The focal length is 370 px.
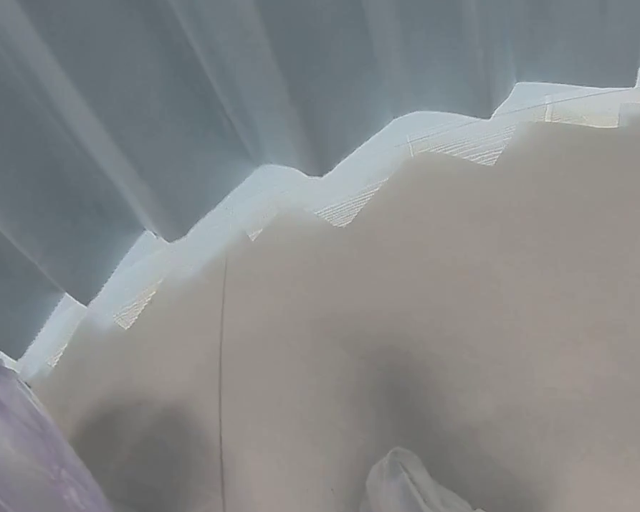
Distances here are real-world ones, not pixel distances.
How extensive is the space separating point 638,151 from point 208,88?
469 millimetres

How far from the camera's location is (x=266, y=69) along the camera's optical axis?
390 millimetres

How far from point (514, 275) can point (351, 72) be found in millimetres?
291

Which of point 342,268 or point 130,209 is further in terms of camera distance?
point 130,209

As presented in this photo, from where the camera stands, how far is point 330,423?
0.238 metres

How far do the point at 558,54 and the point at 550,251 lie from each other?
309mm

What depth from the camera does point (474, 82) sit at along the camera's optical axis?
1.328ft

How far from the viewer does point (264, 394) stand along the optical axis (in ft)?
0.928

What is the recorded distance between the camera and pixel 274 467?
0.234 meters

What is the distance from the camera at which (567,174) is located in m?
0.309

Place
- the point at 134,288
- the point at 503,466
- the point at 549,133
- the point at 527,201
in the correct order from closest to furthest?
the point at 503,466 < the point at 527,201 < the point at 549,133 < the point at 134,288

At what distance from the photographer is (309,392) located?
264 mm

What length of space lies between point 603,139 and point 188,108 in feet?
1.481

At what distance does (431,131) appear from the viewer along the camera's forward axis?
1.472ft

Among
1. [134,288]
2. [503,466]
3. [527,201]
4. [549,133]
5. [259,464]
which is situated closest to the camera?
[503,466]

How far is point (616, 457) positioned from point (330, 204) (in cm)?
35.9

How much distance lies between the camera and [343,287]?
0.324m

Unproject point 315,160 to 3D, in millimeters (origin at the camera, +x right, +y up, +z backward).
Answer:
(-7, 109, -447)

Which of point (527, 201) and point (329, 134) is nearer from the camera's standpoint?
point (527, 201)

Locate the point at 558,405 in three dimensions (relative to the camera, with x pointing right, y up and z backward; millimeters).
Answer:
(139, -82, -176)

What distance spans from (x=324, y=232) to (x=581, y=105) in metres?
0.341

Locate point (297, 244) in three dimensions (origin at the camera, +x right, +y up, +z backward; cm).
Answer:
(-2.3, 1.2, -39.7)

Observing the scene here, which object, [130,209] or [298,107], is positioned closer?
[298,107]
